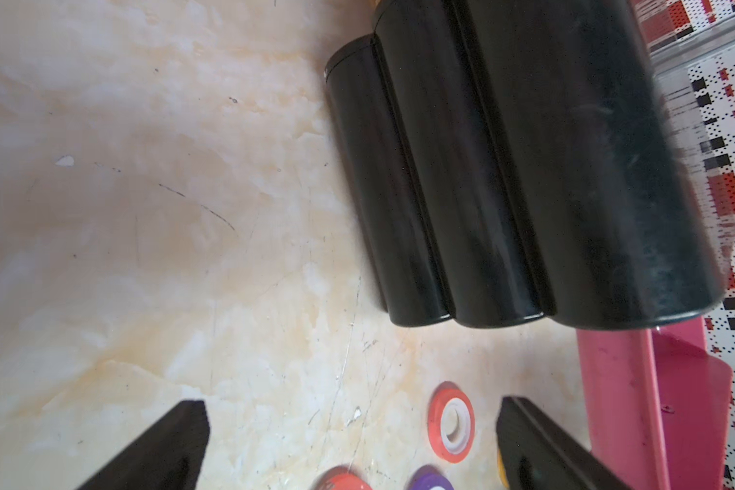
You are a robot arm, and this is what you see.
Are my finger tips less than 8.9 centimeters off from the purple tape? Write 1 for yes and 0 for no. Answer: 0
